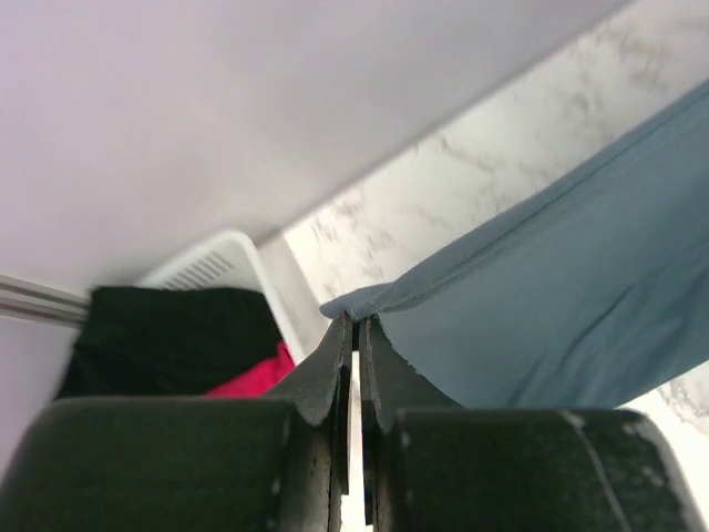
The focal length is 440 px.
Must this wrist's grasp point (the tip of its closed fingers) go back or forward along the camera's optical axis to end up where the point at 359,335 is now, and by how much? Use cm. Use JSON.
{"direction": "back", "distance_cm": 2.8}

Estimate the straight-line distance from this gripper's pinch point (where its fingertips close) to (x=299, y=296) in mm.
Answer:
455

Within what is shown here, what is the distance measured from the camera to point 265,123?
0.464 metres

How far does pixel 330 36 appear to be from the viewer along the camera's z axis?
1.359ft

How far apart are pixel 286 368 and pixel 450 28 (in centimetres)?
42.0

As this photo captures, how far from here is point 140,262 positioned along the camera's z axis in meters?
0.550

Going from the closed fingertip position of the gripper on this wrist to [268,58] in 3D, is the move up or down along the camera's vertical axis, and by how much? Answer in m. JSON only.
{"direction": "up", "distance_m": 0.214}

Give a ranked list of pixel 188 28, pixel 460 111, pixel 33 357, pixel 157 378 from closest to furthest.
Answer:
1. pixel 188 28
2. pixel 33 357
3. pixel 157 378
4. pixel 460 111

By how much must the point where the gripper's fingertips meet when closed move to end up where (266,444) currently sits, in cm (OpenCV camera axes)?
(-0.6, -0.5, -11.5)

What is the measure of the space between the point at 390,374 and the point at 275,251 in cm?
55.5

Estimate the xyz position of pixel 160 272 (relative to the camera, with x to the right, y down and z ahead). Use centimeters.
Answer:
(-25.2, 0.6, 54.3)

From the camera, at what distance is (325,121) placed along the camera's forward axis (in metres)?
0.504

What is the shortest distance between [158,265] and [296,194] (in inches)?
8.06

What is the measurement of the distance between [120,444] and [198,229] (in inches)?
22.00

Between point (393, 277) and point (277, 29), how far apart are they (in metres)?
0.313

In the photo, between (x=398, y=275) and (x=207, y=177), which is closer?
(x=207, y=177)

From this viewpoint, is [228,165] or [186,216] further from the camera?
[186,216]

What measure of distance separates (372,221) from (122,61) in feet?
1.131

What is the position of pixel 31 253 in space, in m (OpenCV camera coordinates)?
(-0.350, -0.015, 0.456)

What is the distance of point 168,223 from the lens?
1.697 feet

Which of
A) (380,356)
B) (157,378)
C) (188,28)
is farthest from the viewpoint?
(157,378)

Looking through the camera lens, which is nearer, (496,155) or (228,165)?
(228,165)

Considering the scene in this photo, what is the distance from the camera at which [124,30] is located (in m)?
0.326

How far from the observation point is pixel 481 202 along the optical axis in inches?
22.19

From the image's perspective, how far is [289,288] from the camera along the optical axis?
604 millimetres

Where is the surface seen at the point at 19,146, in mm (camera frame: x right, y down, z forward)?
(-287, -101, 360)

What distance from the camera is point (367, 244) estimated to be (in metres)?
0.592
